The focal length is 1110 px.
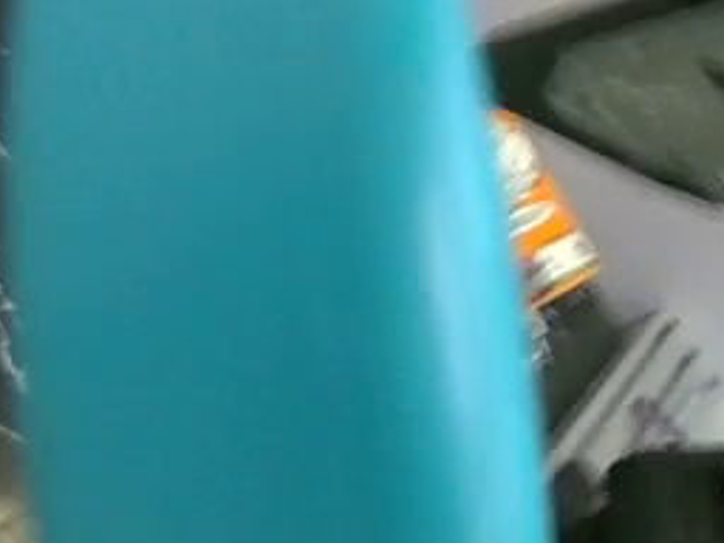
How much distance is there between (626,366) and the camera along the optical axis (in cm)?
81.3

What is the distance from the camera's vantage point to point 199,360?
53 millimetres

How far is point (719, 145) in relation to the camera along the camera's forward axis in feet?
0.800

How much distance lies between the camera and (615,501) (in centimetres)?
56.9

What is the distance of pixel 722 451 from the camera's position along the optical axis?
56.0 centimetres

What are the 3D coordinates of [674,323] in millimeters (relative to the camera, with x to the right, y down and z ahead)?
(253, 42, 878)

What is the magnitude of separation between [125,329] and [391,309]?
0.042 feet

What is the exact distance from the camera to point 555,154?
86.5 cm

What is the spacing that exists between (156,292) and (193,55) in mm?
12

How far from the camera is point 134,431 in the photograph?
0.173 feet

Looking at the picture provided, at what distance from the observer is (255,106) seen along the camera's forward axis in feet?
0.180

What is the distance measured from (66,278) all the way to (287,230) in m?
0.011

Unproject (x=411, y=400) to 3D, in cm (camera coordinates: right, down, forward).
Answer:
(0.2, 0.6, 5.3)

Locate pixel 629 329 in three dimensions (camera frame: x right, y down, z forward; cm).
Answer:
(21.1, 4.6, 85.7)

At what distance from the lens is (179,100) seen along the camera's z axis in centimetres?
5.5
